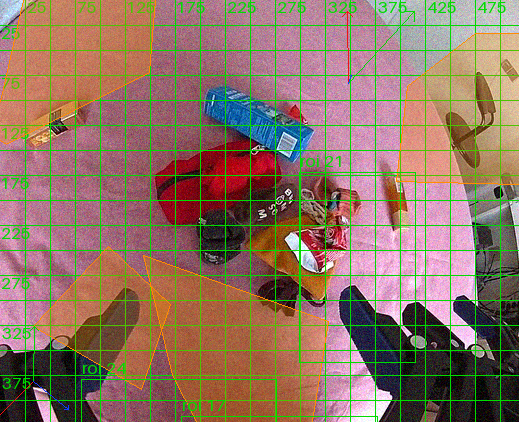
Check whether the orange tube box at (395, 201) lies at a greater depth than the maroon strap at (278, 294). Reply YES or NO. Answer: YES
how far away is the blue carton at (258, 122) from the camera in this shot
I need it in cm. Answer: 35.0
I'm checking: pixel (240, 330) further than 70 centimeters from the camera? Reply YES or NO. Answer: NO
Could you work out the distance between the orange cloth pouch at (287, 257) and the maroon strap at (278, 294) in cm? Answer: 5.3
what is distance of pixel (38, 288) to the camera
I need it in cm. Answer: 23.9
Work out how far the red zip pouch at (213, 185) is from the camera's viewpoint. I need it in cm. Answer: 31.7
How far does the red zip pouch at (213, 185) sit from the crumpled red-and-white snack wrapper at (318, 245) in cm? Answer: 15.4
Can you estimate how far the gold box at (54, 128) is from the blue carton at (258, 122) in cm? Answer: 35.3
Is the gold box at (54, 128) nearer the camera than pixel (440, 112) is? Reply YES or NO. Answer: YES
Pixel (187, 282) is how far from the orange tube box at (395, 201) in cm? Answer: 40.3
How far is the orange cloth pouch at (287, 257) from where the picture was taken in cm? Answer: 31.2
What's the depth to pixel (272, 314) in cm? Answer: 32.7
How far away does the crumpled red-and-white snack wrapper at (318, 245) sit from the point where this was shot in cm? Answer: 30.1
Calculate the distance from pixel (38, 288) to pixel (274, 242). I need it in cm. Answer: 35.5
